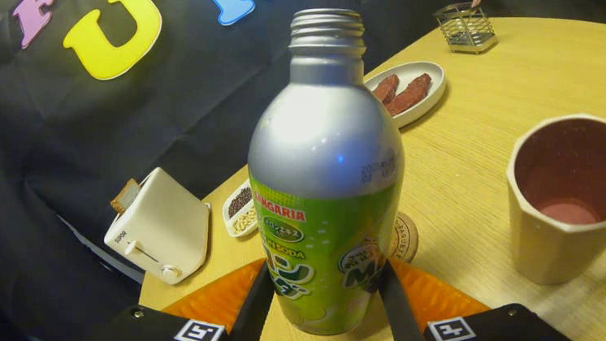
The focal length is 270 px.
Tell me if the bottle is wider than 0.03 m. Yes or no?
yes
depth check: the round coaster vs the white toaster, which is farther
white toaster
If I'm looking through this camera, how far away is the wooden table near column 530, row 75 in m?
0.295
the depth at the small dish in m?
0.414
